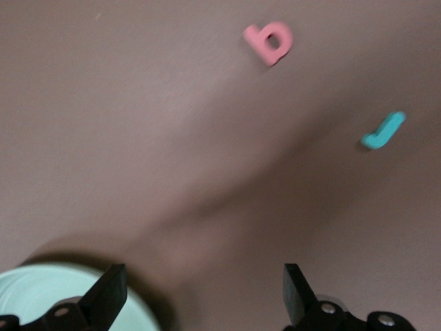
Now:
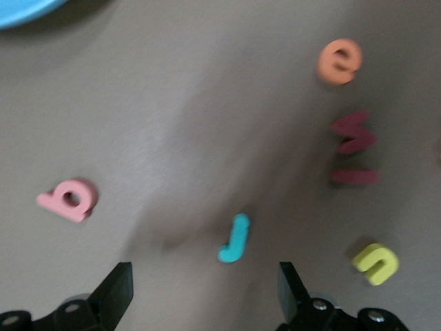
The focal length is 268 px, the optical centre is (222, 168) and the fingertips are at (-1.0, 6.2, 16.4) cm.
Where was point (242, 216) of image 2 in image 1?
[400, 113]
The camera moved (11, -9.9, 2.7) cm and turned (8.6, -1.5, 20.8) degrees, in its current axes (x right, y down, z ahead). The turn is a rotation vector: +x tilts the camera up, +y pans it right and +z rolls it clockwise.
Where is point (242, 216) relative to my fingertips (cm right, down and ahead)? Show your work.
Match in image 1: (400, 113)
Lens distortion: small
Without the rotation = (400, 113) rotated by (-8.6, 1.5, -20.8) degrees = (380, 93)
Shift in x = 380 - 242 = 138 px
Pixels from centre = 380 - 222 = 158 px
Depth = (focal length · move right - pixels from centre · move ahead) / shift = (268 · 11 - 158 · 2.7) / 138 = (2948 - 426.6) / 138 = 2521.4 / 138 = 18.3 cm
Right of the camera = (x - centre x) · depth / focal length = (242 - 222) · 18.3 / 268 = 1.4 cm
Down from the camera = (y - centre y) · depth / focal length = (216 - 168) · 18.3 / 268 = 3.3 cm
Offset = (right, down, depth) - fingertips = (1.4, 3.3, 18.3) - (-1.0, 6.2, 16.4) = (2.4, -2.9, 1.9) cm
If I closed now, would that point be between the fingertips? no
